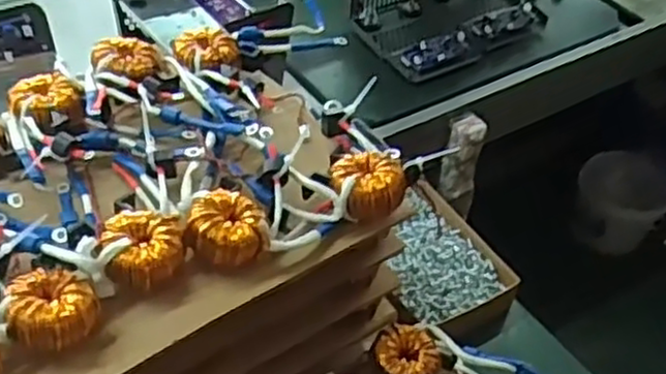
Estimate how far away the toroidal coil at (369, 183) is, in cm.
62.8
